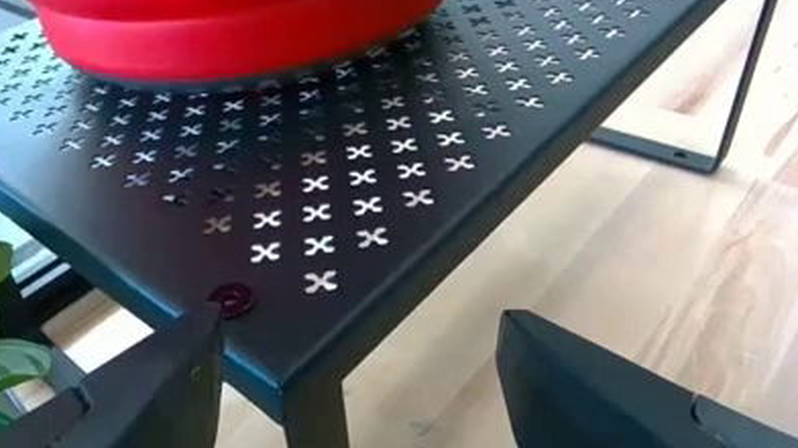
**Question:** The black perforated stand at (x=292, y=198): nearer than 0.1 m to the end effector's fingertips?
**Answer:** Yes.

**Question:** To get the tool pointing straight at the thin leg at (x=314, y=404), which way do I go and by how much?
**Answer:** Left: 0.01 m, then down: 0.02 m.

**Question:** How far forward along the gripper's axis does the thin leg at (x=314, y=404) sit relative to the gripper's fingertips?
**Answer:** 0.01 m.

